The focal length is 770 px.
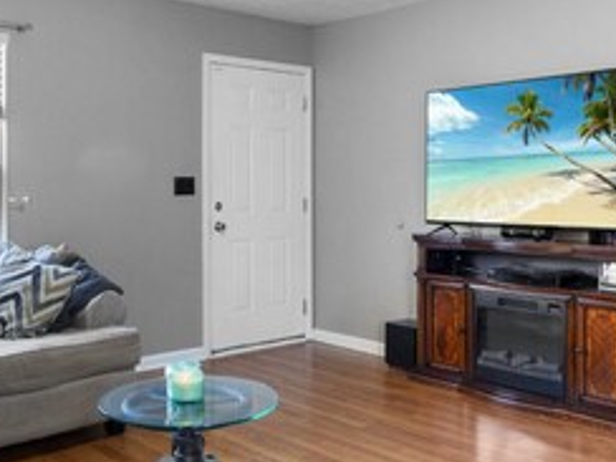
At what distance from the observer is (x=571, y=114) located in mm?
4367

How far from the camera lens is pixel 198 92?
5259 mm

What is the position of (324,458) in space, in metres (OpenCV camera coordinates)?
(0.06, 1.03, 3.63)

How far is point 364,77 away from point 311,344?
2074 mm

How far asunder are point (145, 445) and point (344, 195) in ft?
8.98

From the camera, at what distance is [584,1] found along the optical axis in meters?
4.50

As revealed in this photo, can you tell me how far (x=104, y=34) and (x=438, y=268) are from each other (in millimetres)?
2588

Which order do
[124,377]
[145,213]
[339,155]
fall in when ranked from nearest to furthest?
[124,377] < [145,213] < [339,155]

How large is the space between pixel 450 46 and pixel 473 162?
856 mm

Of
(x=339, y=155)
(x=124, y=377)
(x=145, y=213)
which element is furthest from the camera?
(x=339, y=155)

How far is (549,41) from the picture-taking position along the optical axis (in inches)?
184

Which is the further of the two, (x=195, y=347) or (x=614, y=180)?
(x=195, y=347)

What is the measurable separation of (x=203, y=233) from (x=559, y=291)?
7.69ft

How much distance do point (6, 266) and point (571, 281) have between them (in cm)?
305

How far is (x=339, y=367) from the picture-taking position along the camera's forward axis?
534 cm

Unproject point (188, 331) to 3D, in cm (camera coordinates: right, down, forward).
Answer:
(-84, 68, 530)

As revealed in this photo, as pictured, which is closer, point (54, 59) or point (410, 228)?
point (54, 59)

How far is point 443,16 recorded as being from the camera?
518 cm

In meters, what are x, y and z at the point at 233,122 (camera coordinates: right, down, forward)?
(-0.55, -0.79, 5.50)

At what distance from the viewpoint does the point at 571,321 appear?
427 centimetres

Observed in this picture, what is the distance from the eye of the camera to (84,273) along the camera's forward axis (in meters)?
3.95

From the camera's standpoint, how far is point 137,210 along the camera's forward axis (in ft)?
16.3
